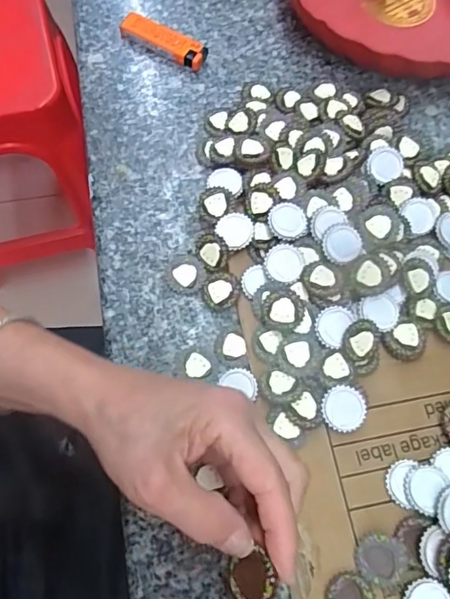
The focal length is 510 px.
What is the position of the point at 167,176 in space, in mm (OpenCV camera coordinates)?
(-46, -99, 399)

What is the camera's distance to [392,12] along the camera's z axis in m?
0.468

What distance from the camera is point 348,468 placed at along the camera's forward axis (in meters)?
0.335

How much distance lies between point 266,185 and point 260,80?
128 mm

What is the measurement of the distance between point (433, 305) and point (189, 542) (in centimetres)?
22.5

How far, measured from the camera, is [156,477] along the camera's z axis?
0.233m

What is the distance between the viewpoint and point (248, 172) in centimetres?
38.2

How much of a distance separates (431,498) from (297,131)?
265mm

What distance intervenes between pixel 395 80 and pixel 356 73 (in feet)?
0.113

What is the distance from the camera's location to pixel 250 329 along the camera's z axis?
1.169 ft

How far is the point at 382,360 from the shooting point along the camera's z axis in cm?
35.4

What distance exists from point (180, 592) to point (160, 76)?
0.386 metres

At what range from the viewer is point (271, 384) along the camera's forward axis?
336 millimetres

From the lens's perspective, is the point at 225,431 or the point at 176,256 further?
the point at 176,256

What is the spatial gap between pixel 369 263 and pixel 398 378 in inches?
3.15

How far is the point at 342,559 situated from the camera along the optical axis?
0.317m

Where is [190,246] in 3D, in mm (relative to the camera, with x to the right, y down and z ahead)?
(-27, -41, 382)

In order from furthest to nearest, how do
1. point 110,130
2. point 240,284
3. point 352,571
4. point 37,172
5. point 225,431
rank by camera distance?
1. point 37,172
2. point 110,130
3. point 240,284
4. point 352,571
5. point 225,431

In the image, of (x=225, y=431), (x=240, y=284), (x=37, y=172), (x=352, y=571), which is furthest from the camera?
(x=37, y=172)

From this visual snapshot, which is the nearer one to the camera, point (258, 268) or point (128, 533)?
point (128, 533)

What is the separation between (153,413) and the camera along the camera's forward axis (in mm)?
248

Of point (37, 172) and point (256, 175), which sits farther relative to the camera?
point (37, 172)

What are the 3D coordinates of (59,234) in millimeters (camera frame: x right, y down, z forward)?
(-326, -129, 981)
